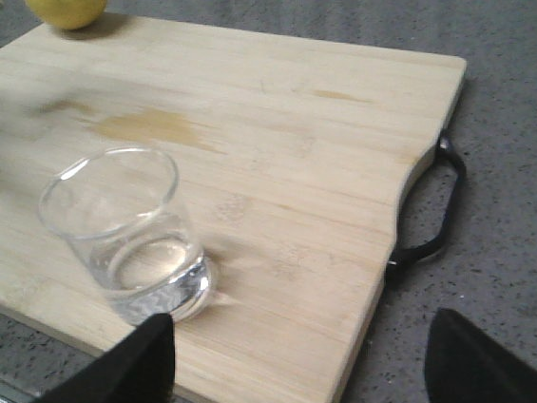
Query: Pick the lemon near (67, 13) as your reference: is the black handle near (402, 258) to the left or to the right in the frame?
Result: Right
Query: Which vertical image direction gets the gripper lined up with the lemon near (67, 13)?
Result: Up
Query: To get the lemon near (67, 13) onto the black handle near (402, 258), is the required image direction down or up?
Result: Down
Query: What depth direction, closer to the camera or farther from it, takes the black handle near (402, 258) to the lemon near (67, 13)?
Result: Farther
